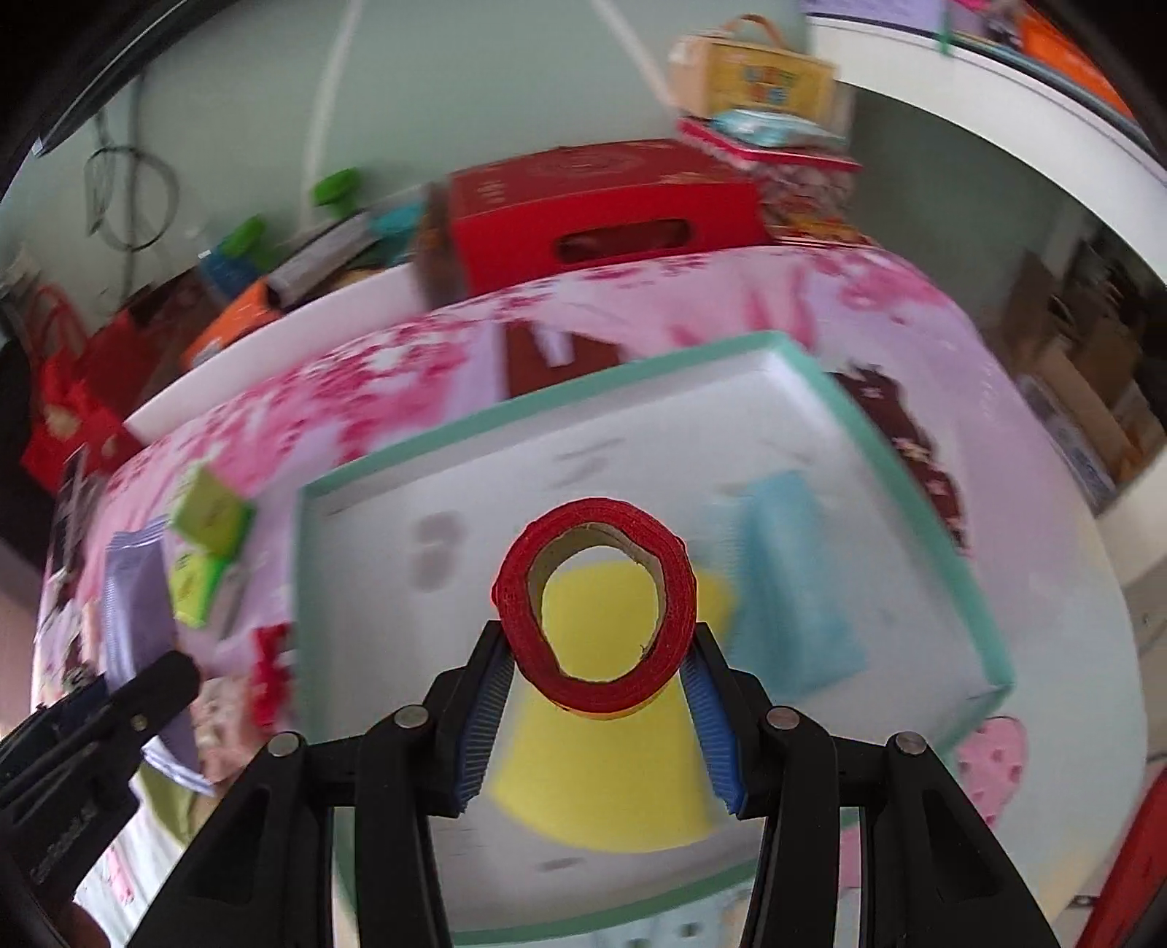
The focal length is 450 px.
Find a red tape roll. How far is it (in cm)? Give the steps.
Position in the image: (597, 521)
Endpoints: (533, 684), (661, 524)
Size in the image = √((661 − 533)² + (684 − 524)²) = 205 px
Real size ≈ 5.3 cm
Depth = focal length × real size / size in the image = 450 × 5.3 / 205 = 11.6 cm
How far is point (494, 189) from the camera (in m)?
0.388
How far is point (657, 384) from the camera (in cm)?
24.3
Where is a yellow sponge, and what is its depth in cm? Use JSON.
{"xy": [621, 785], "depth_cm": 13.0}
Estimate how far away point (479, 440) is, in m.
0.236
